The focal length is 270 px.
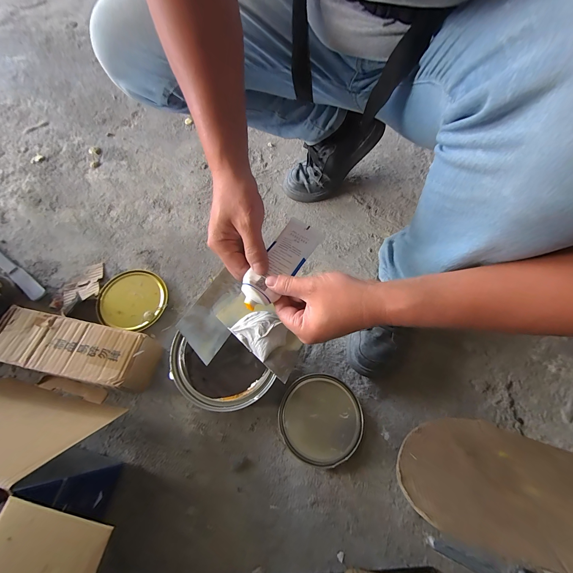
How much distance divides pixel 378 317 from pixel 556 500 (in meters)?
0.298

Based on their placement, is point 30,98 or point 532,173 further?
point 30,98

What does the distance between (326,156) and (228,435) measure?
2.021 ft

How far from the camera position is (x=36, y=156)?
0.779 metres

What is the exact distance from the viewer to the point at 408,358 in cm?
55.0

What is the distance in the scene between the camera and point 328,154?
23.97 inches

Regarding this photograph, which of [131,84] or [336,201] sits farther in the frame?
[336,201]

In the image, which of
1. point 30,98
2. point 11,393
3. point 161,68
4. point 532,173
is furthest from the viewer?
point 30,98

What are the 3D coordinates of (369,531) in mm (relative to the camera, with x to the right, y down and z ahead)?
(133, 394, 429)

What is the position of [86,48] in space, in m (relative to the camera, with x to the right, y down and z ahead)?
(-0.743, -0.884, 0.992)

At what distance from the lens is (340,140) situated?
59.4 cm

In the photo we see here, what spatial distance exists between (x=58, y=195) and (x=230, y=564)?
91.6 cm

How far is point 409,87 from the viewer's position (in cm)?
31.5

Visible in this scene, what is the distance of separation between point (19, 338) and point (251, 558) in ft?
1.722

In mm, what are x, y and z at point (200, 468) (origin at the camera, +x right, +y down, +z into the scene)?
(-149, 314, 461)

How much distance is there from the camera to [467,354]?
21.40 inches

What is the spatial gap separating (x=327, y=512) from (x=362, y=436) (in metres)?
0.130

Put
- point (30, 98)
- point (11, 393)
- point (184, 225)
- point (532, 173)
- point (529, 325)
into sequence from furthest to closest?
point (30, 98)
point (184, 225)
point (11, 393)
point (529, 325)
point (532, 173)

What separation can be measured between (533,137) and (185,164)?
78.7cm

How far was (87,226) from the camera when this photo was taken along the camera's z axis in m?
0.678

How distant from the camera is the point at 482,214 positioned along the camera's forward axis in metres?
0.216

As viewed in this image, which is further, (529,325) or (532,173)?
(529,325)

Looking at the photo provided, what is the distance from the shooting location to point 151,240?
651mm
